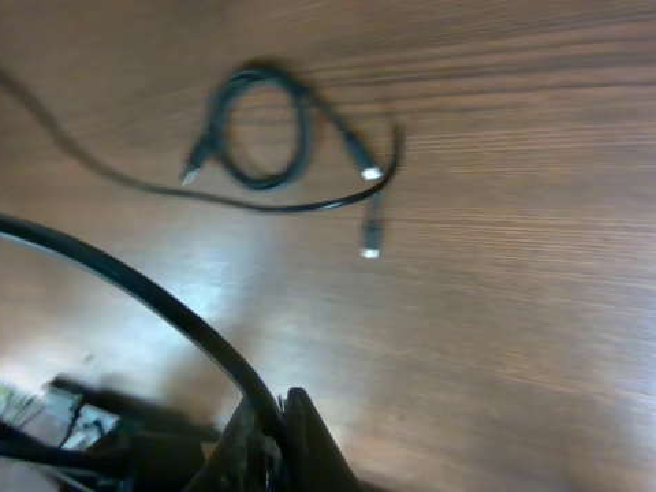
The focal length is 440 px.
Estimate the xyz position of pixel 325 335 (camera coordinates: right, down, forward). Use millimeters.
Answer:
(-2, 73, 366)

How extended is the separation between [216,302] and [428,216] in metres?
0.22

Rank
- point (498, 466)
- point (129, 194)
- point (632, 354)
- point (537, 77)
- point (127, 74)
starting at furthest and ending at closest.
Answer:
point (129, 194) > point (127, 74) > point (498, 466) > point (632, 354) > point (537, 77)

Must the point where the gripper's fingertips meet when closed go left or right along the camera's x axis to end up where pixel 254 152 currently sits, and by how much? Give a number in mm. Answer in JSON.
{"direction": "left", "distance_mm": 47}

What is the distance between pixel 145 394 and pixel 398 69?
46.1cm

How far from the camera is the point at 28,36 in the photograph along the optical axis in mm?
407

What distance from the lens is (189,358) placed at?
0.46 meters

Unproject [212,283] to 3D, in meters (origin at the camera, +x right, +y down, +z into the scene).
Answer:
(-0.108, 0.035, 0.405)

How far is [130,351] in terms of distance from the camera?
505 millimetres

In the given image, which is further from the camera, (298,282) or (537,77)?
(298,282)

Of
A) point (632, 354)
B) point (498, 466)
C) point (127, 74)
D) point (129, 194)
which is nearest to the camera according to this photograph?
point (632, 354)

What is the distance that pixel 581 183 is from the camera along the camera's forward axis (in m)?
0.25

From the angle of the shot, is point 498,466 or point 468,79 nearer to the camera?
point 468,79

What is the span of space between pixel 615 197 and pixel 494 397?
15.2 centimetres

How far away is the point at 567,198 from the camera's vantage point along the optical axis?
258 millimetres

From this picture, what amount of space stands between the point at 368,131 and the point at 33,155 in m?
0.40

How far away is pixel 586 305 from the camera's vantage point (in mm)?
272

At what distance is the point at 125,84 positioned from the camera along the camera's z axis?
0.37m

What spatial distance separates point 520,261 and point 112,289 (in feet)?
1.35

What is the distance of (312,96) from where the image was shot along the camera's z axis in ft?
0.99

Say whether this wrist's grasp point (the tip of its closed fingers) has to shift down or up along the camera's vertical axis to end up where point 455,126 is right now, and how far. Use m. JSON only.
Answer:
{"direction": "up", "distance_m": 0.105}

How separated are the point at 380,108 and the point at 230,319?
235 mm

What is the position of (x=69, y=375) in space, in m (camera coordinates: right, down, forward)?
(-0.369, 0.184, 0.596)

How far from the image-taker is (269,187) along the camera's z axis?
0.34 m

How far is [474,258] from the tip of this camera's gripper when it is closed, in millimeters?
224

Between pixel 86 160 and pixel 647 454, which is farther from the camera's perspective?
pixel 86 160

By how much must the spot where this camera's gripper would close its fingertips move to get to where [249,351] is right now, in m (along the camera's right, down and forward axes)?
(-0.065, 0.065, 0.319)
